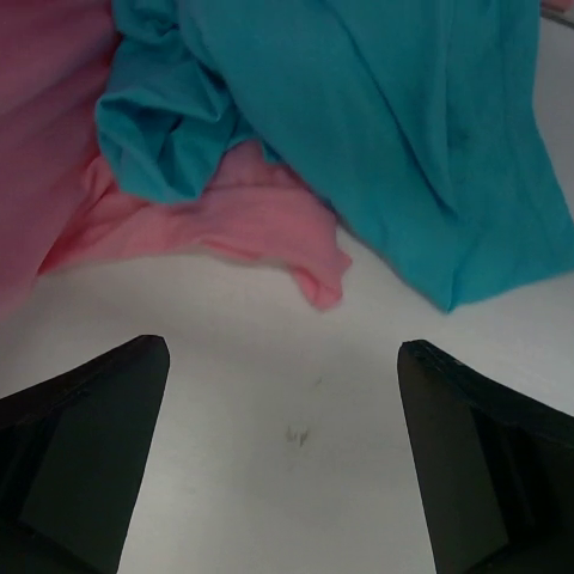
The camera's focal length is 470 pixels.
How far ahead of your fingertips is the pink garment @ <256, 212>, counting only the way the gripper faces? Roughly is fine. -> 11 cm
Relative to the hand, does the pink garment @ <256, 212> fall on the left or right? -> left
